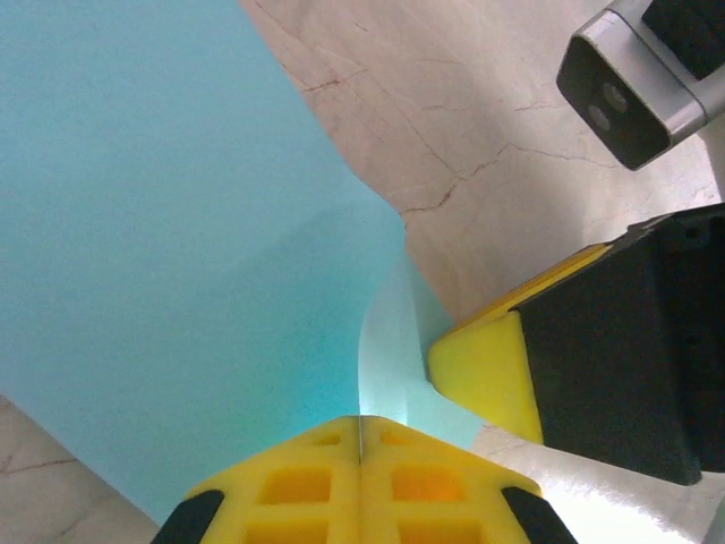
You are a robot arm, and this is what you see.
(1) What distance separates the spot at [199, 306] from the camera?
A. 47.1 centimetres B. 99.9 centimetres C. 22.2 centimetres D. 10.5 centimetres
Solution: D.
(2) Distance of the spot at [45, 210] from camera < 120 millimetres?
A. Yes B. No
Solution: A.
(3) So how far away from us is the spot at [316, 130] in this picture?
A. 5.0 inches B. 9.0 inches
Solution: A.
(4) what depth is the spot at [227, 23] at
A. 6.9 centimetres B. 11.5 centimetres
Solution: B.
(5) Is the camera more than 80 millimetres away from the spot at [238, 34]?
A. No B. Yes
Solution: B.
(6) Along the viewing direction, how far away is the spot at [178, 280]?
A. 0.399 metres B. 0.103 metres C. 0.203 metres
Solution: B.
